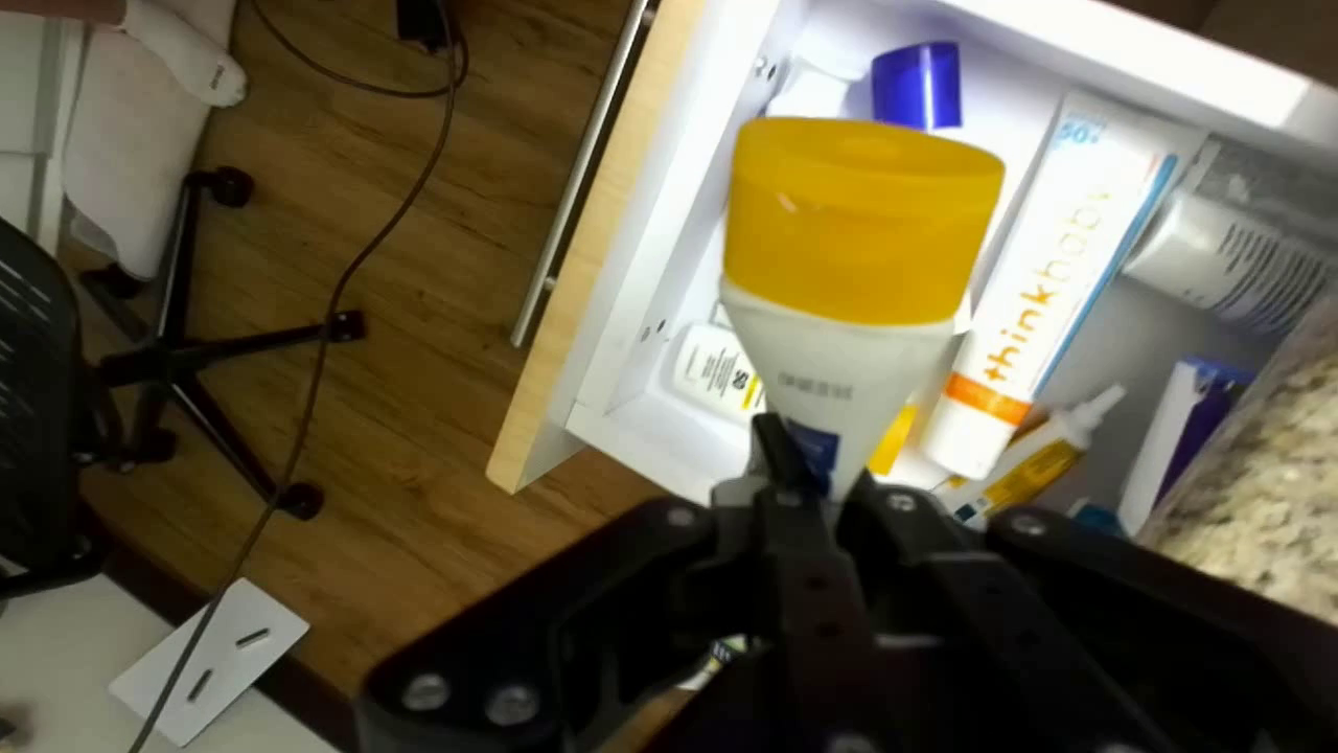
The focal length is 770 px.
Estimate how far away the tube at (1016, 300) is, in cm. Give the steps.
True size ≈ 16.1 cm
Edges: (921, 448), (1138, 112)
Size in pixels = √((1138 − 921)² + (448 − 112)²) = 400 px
Distance from the camera = focal length × true size / size in pixels = 770 × 16.1 / 400 = 31.0 cm
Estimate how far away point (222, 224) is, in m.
1.55
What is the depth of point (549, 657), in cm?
9.1
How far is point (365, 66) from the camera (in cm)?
136.5
